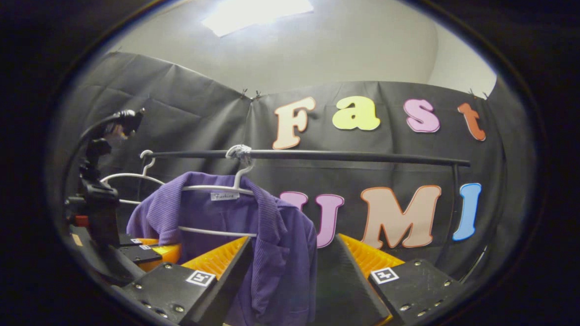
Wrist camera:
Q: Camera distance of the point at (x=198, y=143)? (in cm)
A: That's 74.9 cm.
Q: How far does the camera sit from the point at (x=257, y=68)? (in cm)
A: It's about 110.4 cm away.
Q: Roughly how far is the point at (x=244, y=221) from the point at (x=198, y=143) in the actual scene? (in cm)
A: I get 68.6 cm.
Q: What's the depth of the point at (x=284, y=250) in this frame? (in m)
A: It's roughly 0.277 m from the lens.
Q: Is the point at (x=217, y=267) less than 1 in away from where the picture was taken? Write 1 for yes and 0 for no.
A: 0
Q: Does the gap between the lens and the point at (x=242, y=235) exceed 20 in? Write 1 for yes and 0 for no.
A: 0
